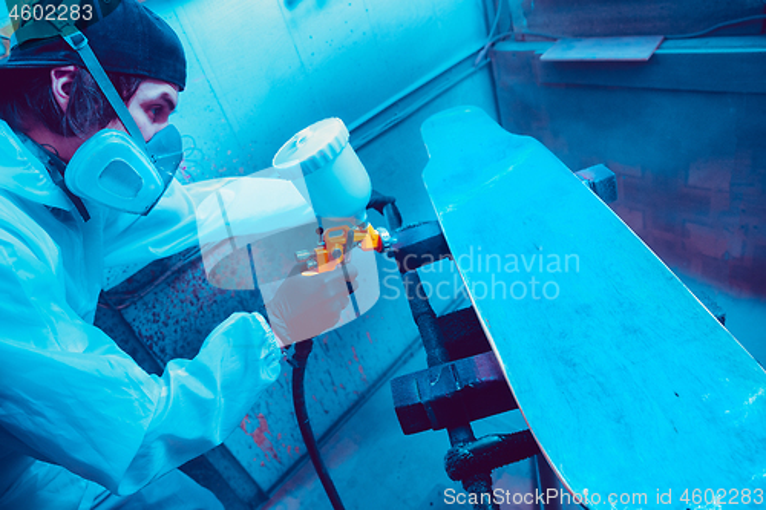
Please give distance of the respirator mask at (120, 153) from the spray gun at (331, 195). Reply in plain English.
=> Somewhere around 26.2 cm.
Any idea how wide the respirator mask is? Reply in plain English.
=> Something like 15.5 cm.
depth check: the spray gun vs the respirator mask, which is farther
Reply in plain English.
=> Looks like the spray gun.
